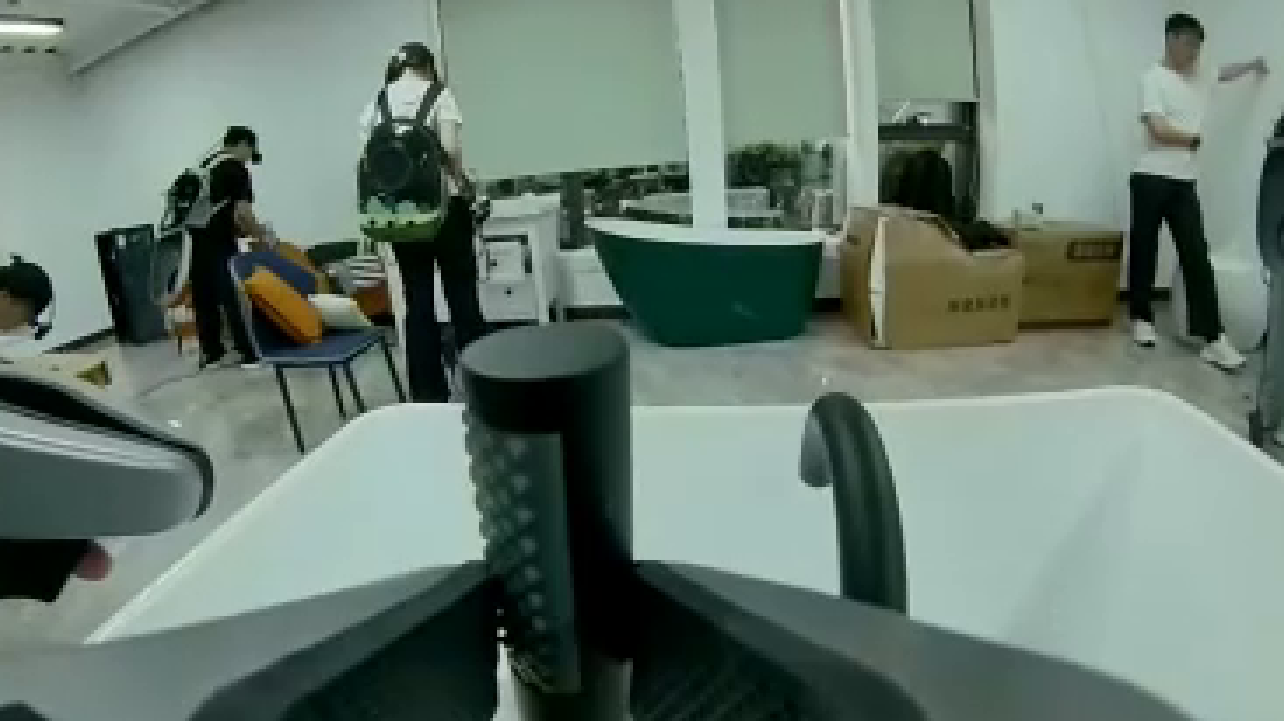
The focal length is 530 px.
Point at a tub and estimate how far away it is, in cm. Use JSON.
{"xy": [694, 288], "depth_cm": 249.7}
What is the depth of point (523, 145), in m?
3.200
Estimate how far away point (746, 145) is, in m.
3.026
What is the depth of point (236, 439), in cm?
196.3
